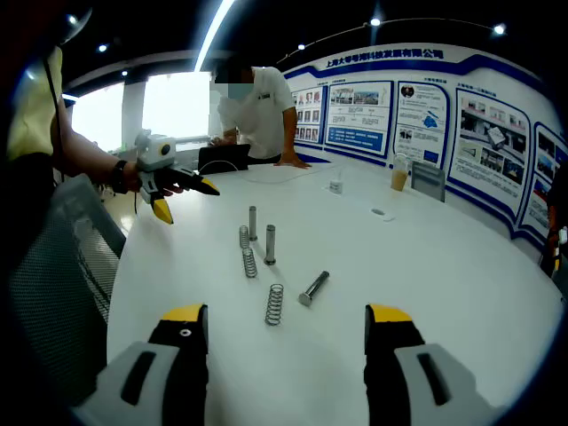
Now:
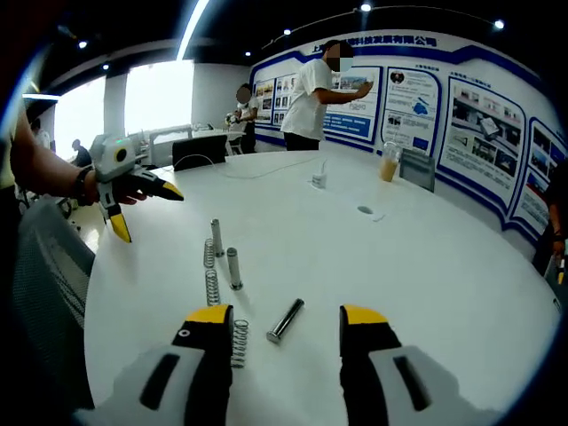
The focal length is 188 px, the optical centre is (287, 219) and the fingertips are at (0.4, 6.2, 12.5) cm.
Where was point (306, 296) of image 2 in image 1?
[330, 271]
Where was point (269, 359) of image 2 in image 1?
[300, 318]
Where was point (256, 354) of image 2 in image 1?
[290, 314]
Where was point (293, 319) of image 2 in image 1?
[320, 287]
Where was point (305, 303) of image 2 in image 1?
[330, 276]
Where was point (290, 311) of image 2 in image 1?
[318, 279]
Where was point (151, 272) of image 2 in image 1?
[187, 251]
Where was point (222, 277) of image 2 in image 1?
[257, 255]
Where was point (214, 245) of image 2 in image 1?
[248, 231]
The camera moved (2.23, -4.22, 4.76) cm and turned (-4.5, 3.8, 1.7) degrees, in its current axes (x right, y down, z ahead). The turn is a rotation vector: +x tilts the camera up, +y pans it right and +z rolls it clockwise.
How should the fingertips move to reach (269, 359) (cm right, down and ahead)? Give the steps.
Same point in image 1: (300, 318)
Lens distortion: too large to triangulate
Estimated depth ≈ 14.2 cm
Right of the camera ≈ -1.7 cm
Down from the camera ≈ 13.5 cm
Offset = (right, down, depth) - fingertips = (-1.7, 13.5, 14.2) - (0.4, 6.2, 12.5) = (-2.1, 7.3, 1.7) cm
Would closing now pinch that exact spot? no
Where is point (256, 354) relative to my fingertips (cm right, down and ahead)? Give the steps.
Same point in image 1: (290, 314)
Lens distortion: too large to triangulate
Estimated depth ≈ 14.6 cm
Right of the camera ≈ -3.0 cm
Down from the camera ≈ 13.2 cm
Offset = (right, down, depth) - fingertips = (-3.0, 13.2, 14.6) - (0.4, 6.2, 12.5) = (-3.4, 7.0, 2.1) cm
Would closing now pinch that exact spot? no
